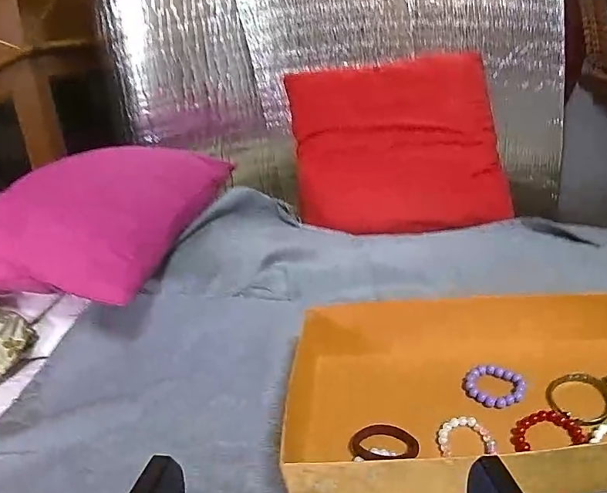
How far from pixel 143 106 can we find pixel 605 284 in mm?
964

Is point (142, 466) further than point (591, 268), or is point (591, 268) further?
point (591, 268)

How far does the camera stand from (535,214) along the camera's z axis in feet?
3.461

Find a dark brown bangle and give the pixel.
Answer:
(382,443)

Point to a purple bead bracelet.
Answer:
(494, 386)

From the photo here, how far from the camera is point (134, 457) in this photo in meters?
0.386

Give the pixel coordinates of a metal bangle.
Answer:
(579, 398)

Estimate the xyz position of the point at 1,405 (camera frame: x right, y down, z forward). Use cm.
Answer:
(-40.4, 18.8, 50.8)

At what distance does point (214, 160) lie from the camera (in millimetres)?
773

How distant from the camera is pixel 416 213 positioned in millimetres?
822

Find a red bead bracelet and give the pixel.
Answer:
(548,431)

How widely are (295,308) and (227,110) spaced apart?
0.596 meters

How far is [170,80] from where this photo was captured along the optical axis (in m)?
0.983

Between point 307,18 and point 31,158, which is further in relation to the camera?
point 307,18

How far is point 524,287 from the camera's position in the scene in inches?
22.00

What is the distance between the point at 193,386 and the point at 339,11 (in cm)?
79.6

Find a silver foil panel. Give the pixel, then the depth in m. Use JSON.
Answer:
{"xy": [323, 18], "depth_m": 0.913}

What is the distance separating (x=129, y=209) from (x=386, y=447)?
421 mm

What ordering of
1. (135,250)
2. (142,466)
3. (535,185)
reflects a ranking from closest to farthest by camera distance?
(142,466) → (135,250) → (535,185)

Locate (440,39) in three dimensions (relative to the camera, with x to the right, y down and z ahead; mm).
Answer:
(279, -451, 914)

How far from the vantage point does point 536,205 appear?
1041 millimetres

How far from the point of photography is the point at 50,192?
0.593 m

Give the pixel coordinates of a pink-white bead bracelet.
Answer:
(466,435)
